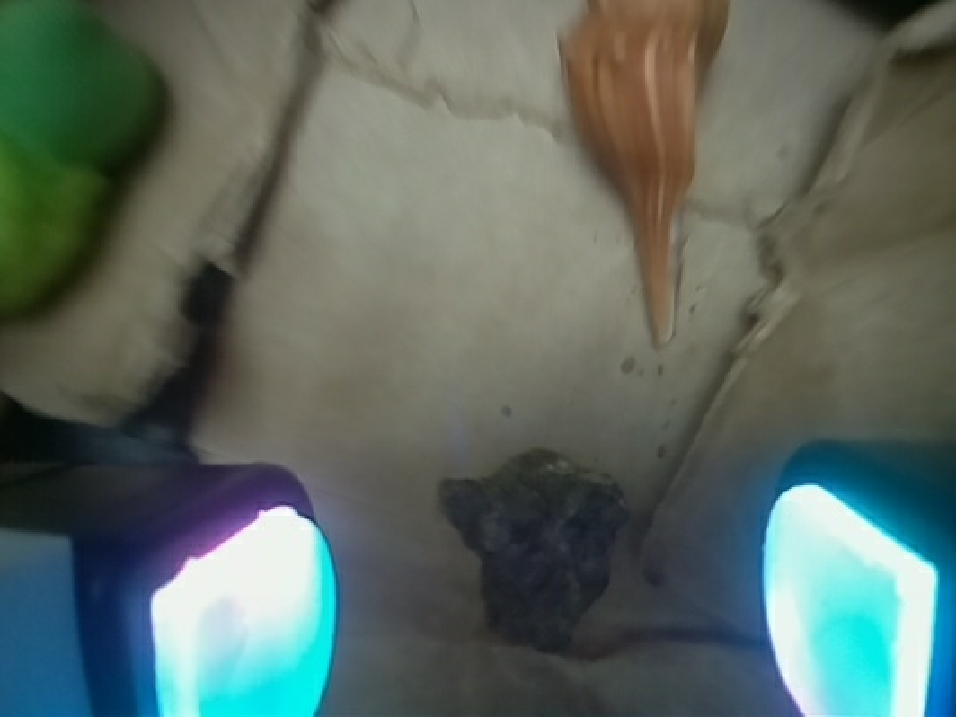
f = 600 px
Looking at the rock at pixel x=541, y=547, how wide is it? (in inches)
1.1

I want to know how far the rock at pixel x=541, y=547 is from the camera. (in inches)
4.0

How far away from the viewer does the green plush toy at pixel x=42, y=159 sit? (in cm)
9.5

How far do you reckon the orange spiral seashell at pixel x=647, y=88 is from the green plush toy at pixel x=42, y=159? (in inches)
4.0

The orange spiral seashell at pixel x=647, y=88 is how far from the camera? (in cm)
9.1

